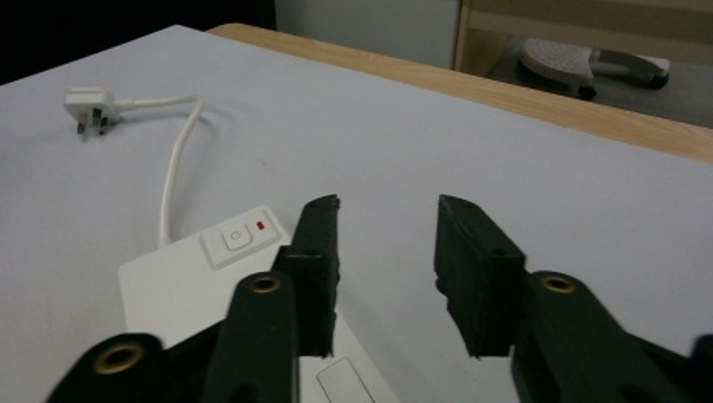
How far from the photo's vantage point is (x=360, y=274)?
0.672 feet

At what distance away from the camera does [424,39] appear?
53.87 inches

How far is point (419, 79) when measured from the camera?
0.409m

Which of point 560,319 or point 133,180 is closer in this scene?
point 560,319

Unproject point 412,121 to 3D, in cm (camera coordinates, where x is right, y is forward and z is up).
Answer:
(5.0, 31.9, 6.9)

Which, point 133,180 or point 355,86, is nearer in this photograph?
point 133,180

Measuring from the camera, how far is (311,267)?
0.251 feet

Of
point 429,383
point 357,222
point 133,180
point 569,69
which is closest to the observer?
point 429,383

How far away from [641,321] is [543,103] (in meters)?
0.248

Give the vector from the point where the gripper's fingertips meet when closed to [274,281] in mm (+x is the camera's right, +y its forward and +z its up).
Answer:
(-25, -39, -10)

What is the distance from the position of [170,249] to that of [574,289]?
0.188m

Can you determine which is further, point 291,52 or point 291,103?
point 291,52

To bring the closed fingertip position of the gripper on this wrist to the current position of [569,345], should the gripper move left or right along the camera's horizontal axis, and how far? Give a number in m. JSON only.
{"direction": "right", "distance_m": 0.024}

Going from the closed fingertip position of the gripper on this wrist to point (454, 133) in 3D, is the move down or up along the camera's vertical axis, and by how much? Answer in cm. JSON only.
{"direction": "up", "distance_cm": 6.2}

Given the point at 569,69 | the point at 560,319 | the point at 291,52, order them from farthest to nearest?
the point at 569,69, the point at 291,52, the point at 560,319

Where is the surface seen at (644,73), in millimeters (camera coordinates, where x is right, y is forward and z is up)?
(1220, 1530, 542)

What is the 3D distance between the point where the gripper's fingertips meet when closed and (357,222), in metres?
0.123

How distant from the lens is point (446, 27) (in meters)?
1.301

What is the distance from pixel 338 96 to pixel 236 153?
0.392ft

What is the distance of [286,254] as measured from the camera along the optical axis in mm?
78

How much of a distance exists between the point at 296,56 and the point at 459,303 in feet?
1.367

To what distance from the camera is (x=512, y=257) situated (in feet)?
0.240

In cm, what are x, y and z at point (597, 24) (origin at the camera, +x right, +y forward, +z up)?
(71.5, 107.1, 52.4)

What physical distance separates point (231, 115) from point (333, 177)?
142mm

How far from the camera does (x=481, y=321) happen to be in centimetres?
7.7

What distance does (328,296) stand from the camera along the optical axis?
0.079m

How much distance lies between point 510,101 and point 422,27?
1124 millimetres
